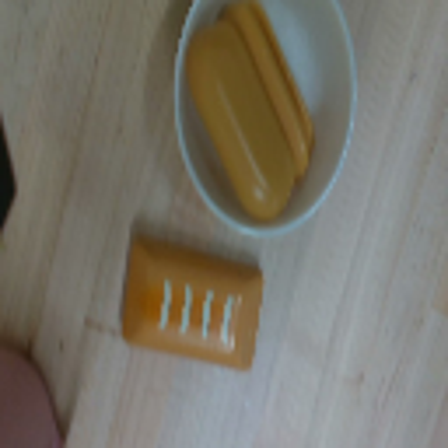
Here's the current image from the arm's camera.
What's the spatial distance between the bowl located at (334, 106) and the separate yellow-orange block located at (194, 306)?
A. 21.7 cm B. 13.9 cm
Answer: B
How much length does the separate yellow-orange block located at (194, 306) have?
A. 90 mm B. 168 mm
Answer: A
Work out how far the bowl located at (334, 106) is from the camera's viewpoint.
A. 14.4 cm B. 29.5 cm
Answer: B
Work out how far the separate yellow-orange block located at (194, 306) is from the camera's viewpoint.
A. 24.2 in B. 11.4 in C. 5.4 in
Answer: B
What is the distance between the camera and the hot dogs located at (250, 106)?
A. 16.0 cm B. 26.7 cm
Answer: B
